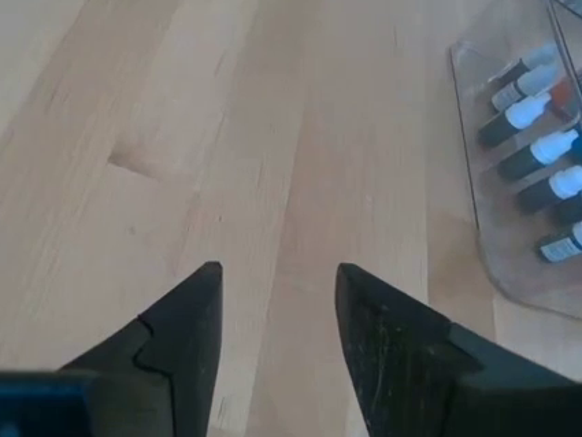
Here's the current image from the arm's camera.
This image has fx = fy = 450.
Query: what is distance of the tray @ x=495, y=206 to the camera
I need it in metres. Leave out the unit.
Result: 0.319
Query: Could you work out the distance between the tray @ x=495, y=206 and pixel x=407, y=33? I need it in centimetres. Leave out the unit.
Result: 15.7
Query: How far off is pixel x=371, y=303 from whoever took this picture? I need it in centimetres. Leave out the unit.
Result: 8.5
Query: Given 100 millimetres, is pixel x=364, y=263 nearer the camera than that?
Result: No.
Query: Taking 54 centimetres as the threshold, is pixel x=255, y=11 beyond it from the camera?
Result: No.
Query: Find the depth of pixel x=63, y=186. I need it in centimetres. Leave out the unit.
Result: 19.0
